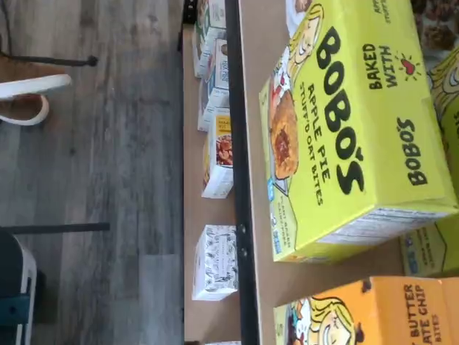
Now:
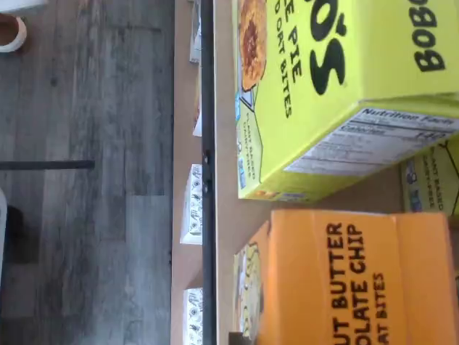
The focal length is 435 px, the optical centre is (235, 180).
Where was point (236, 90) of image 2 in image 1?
[268, 176]
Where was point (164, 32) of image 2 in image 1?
[173, 104]
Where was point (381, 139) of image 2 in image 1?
[388, 223]
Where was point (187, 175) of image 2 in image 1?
[199, 234]
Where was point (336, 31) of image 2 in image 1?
[355, 157]
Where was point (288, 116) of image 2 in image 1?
[319, 204]
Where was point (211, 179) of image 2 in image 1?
[249, 246]
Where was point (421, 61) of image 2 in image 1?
[412, 178]
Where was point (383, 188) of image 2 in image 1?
[386, 250]
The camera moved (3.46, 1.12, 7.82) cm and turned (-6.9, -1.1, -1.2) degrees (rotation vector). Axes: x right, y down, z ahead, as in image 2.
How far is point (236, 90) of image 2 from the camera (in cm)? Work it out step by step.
In image 1: (268, 176)
Lens distortion: small
Without the rotation = (268, 176) rotated by (6.9, 1.1, 1.2) degrees = (277, 124)
Shift in x = 277 − 236 = 41 px
Pixels from centre = 277 − 235 = 42 px
Depth = (focal length × move right − pixels from centre × move ahead) / shift = (435 × 3.46 − 42 × 7.82) / 41 = (1505.1 − 328.44) / 41 = 1176.66 / 41 = 28.7 cm
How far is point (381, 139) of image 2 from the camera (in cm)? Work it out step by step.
In image 1: (388, 223)
Lens distortion: small
Without the rotation = (388, 223) rotated by (6.9, 1.1, 1.2) degrees = (396, 174)
Shift in y = 174 − 139 = 35 px
Pixels from centre = 174 − 180 = -6 px
Depth = (focal length × move down − pixels from centre × move ahead) / shift = (435 × 1.12 − (-6) × 7.82) / 35 = (487.2 − (-46.92)) / 35 = 534.12 / 35 = 15.3 cm
